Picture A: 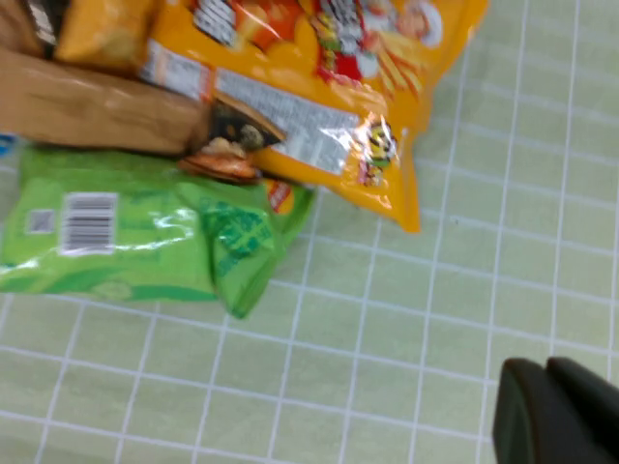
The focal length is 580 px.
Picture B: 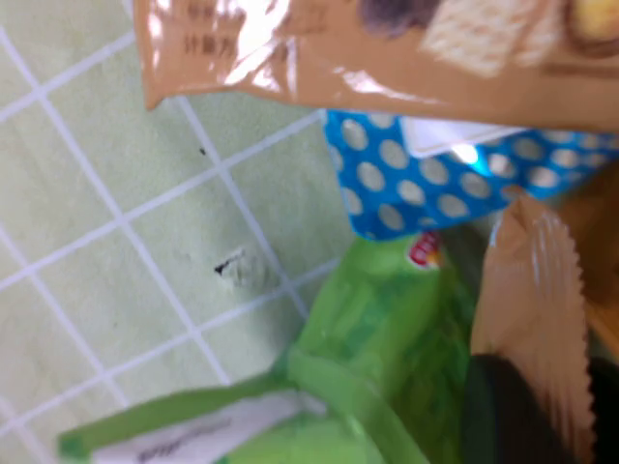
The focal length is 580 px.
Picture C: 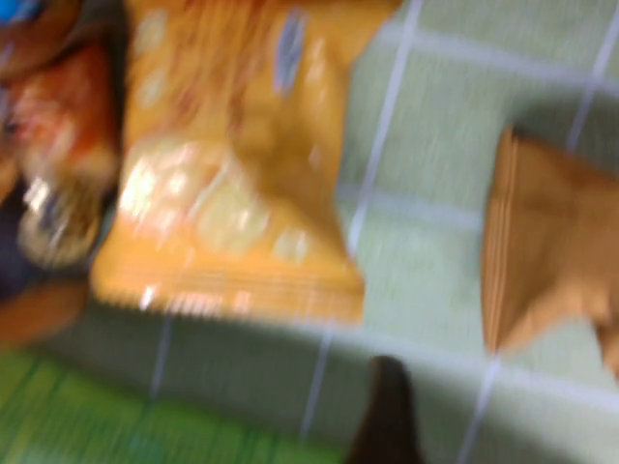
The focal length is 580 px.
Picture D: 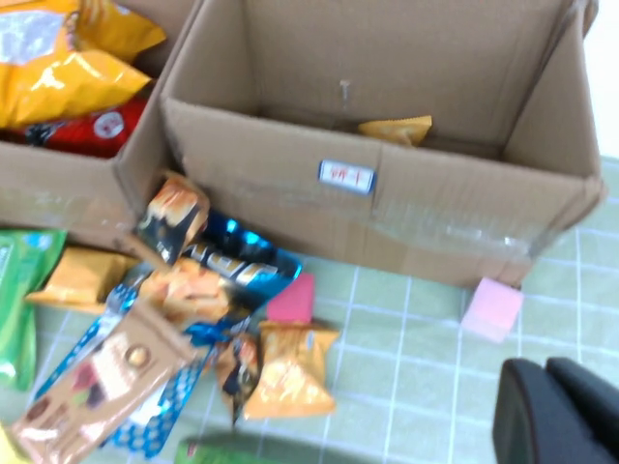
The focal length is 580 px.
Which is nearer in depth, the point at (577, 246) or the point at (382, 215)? Looks like the point at (382, 215).
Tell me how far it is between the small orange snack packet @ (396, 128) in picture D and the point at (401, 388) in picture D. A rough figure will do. About 25 centimetres, straight-line.
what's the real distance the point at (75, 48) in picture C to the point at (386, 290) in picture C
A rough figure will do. roughly 12 centimetres
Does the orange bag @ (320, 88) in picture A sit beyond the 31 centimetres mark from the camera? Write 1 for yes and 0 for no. 1
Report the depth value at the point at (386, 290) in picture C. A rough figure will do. Its depth is about 19 centimetres.
